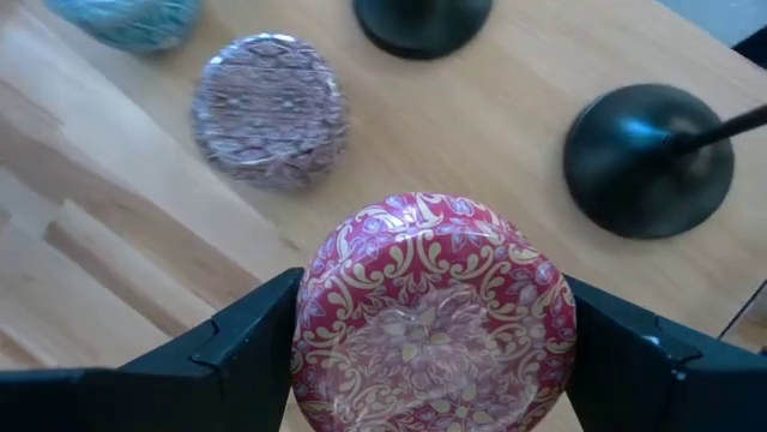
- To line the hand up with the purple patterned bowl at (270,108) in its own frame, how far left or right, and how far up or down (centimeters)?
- 6 centimeters left, 4 centimeters up
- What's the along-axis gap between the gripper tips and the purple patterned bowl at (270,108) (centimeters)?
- 6 centimeters
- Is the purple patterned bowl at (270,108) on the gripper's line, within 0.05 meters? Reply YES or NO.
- NO
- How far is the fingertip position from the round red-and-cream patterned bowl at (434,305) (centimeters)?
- 3 centimeters
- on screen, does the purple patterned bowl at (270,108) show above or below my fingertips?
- above
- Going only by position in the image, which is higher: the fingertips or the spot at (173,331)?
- the fingertips
